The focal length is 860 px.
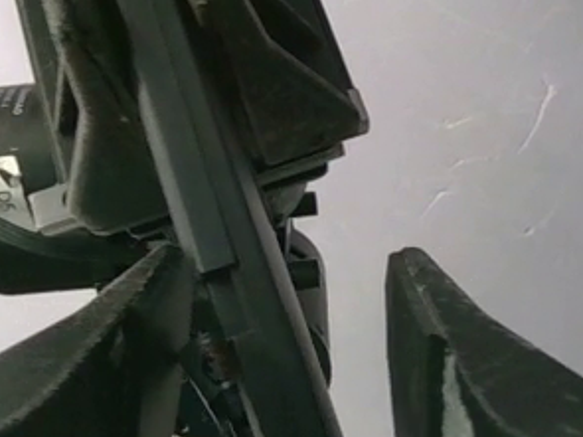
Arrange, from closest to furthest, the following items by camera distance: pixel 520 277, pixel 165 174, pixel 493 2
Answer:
pixel 165 174 < pixel 493 2 < pixel 520 277

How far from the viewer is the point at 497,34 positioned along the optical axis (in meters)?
0.657

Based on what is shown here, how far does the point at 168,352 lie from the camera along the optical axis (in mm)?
125

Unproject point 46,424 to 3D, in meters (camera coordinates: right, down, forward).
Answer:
(-0.021, 0.018, 0.076)

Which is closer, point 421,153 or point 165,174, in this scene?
point 165,174

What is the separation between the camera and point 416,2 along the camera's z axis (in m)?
0.649

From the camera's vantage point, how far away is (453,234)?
2.298 feet

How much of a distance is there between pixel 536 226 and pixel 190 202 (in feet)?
2.044

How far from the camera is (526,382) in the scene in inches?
3.35

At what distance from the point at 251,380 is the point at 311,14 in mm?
108

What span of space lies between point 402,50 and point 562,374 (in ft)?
1.937

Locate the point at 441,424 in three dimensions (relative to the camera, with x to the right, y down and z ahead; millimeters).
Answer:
(14, 18, 78)

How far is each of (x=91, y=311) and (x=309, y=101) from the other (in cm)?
7.0

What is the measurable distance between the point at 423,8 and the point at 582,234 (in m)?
0.230

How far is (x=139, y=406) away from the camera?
0.351 ft

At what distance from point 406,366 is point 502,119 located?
23.51 inches

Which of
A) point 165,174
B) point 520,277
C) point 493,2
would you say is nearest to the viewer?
point 165,174

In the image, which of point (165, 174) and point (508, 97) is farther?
point (508, 97)

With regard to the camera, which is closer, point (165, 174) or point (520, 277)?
point (165, 174)

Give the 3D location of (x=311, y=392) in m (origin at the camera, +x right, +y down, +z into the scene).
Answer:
(0.003, 0.023, 0.115)

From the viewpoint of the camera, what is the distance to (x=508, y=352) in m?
0.095

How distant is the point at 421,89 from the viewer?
66.7 centimetres

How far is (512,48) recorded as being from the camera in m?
0.660
